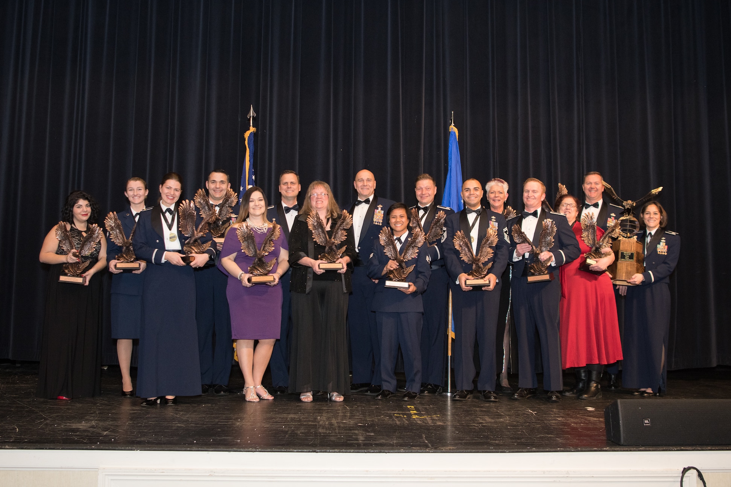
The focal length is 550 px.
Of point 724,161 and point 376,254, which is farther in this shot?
point 724,161

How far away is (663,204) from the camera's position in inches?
274

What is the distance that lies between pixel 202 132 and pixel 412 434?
4.92m

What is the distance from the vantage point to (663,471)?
3.09 m

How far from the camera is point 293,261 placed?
4.39 m

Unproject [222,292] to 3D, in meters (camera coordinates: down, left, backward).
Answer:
(0.43, 1.25, -4.84)

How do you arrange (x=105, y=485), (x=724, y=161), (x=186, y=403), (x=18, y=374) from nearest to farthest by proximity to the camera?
(x=105, y=485) < (x=186, y=403) < (x=18, y=374) < (x=724, y=161)

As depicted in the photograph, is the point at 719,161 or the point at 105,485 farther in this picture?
the point at 719,161

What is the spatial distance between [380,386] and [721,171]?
5379 millimetres

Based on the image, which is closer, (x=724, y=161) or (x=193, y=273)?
(x=193, y=273)

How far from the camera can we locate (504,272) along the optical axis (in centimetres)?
544

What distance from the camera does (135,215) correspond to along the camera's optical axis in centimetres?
475

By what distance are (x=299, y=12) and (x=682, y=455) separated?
20.3 feet

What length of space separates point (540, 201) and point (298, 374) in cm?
247

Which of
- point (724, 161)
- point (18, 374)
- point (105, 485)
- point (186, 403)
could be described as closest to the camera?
point (105, 485)

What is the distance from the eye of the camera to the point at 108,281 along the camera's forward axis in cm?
649

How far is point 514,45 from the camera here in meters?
7.04

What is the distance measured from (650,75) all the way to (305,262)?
215 inches

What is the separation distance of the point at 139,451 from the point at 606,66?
684 cm

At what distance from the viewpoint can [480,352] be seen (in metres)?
4.69

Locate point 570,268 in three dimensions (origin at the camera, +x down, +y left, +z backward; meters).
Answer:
(0.23, -1.82, -4.91)

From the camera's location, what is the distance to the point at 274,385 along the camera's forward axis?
4.87 meters

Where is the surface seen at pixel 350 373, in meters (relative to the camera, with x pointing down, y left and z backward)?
(1.37, 0.16, -5.82)
